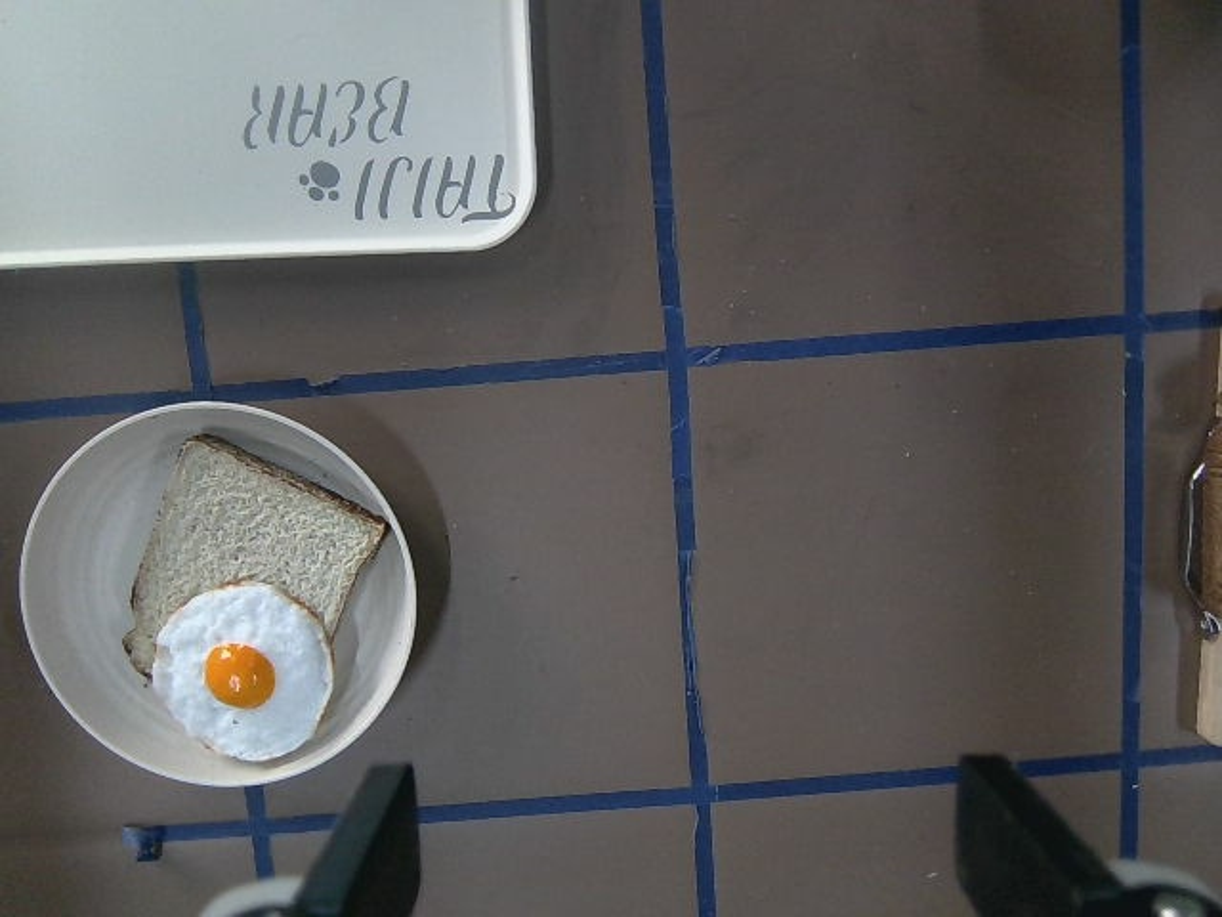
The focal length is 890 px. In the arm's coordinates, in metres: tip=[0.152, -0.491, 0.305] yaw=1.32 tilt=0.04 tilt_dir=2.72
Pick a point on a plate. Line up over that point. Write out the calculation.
Plate: pixel (67, 574)
Where the gripper would land: (635, 529)
Gap right in the picture ≈ -0.292 m
Gap up in the picture ≈ -0.015 m
Picture right, in the arm's axes = (cos(yaw), sin(yaw)) = (cos(1.32), sin(1.32)) = (0.248, 0.969)
Picture up, in the arm's axes = (-sin(yaw), cos(yaw)) = (-0.969, 0.248)
Move = gap right × picture right + gap up × picture up = -0.292 × (0.248, 0.969) + (-0.015) × (-0.969, 0.248) = (-0.058, -0.287) m
Target = tip + move = (0.152, -0.491) + (-0.058, -0.287) = (0.094, -0.778) m
Distance to move = √((-0.058)² + (-0.287)²) = 0.293 m
Lined up before the move (within 0.02 m)? 0.293 ≥ 0.02, so no
